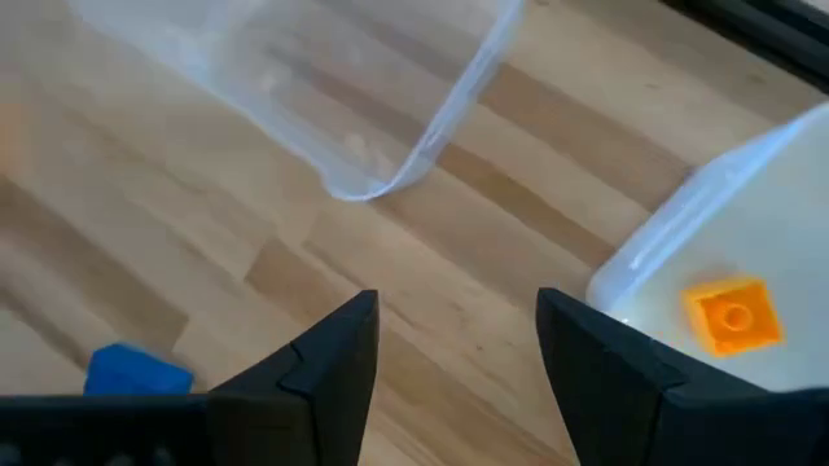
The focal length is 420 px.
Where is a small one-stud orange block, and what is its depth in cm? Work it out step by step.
Location: (735, 324)
Edge pixels: (724, 281), (743, 351)
Size in the image = √((743 - 724)² + (351 - 281)²) = 73 px
True size ≈ 3.5 cm
Depth = focal length · true size / size in the image = 420 · 3.5 / 73 = 20.1 cm
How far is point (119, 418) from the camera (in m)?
0.036
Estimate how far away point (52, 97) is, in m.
0.307
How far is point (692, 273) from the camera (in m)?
0.234
